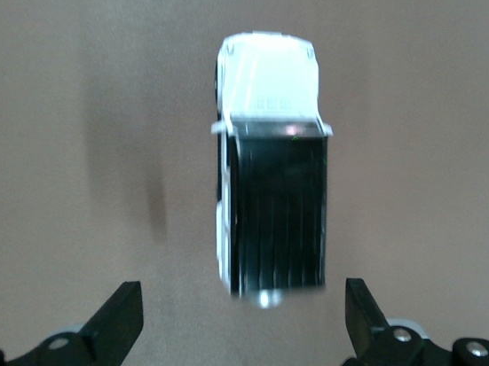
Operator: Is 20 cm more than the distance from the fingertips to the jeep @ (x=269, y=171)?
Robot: Yes.
